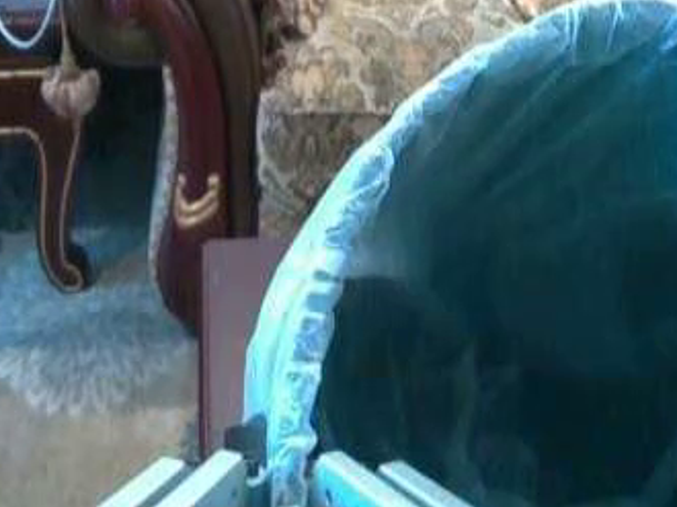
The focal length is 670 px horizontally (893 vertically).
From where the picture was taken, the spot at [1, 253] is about 1.434 metres away.
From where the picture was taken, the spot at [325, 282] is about 0.174 metres away.
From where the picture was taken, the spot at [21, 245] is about 1.460 metres away.
